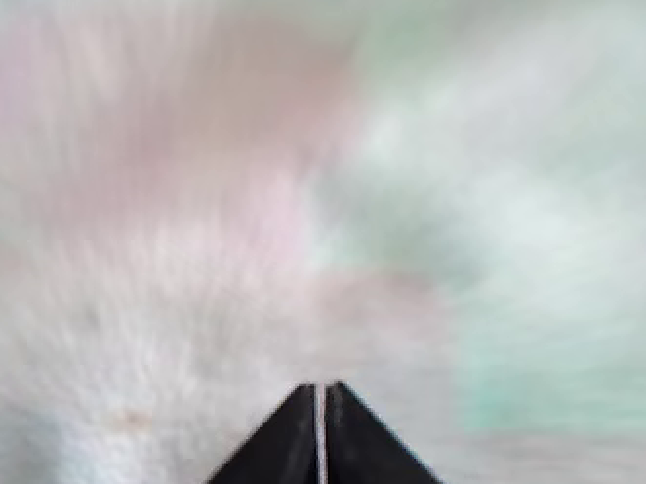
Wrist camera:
How far does the camera sit from the spot at (600,432)?
Answer: 16.5 cm from the camera.
Please give distance of the spot at (629,151) from the spot at (299,168).
Answer: The distance is about 6.3 cm.
Measure the straight-line distance from the spot at (260,116) to the spot at (600,432).
Answer: About 8.8 cm, straight-line.
how far away is the spot at (629,151) from the camera in this shot
Answer: Depth: 17.0 cm.
Tell me the distance from the viewpoint to the spot at (262,403).
Answer: It's roughly 17.2 cm from the lens.
How much distance separates the camera from the spot at (299,168)?
Answer: 17.6 cm.
How far is the spot at (260,116) from me, looking through this camera?
Answer: That's 17.8 cm.
